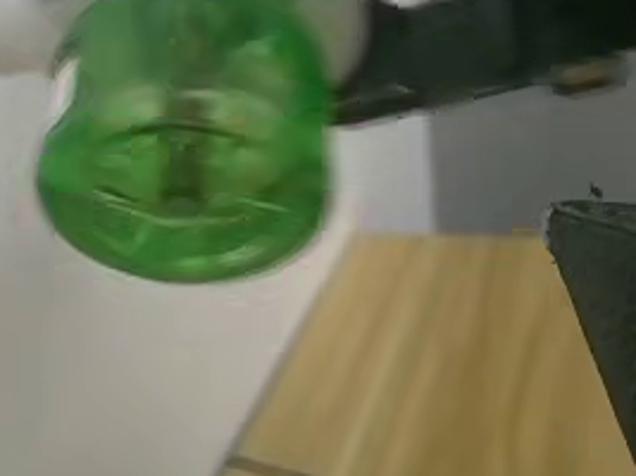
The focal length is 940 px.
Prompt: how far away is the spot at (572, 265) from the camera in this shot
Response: about 106 mm

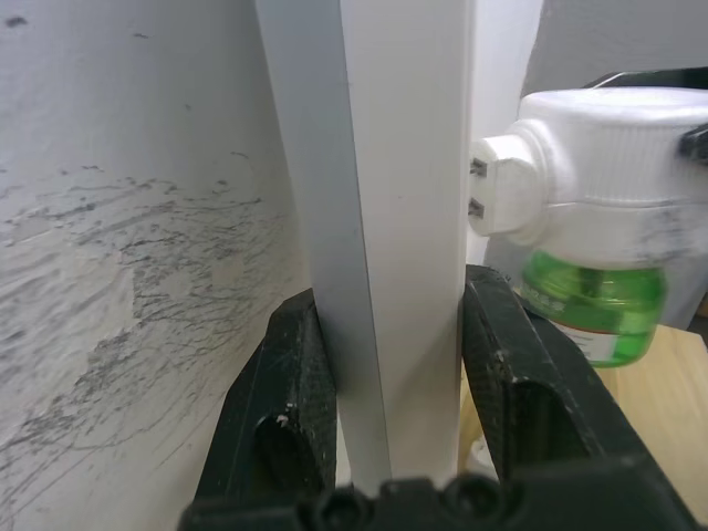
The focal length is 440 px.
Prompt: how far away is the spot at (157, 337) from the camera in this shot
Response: about 99 mm

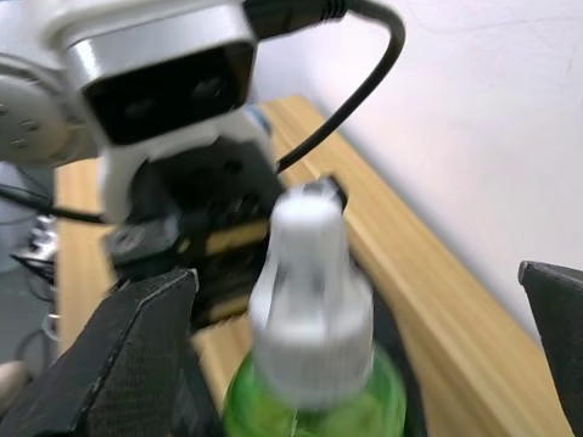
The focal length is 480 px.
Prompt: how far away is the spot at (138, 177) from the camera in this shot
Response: about 152 mm

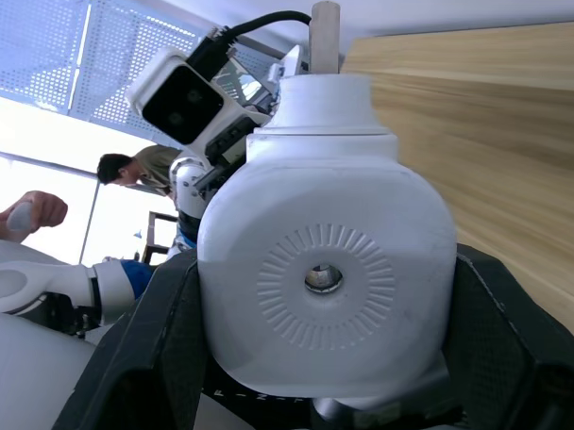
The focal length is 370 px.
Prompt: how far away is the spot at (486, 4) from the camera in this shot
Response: about 355 mm

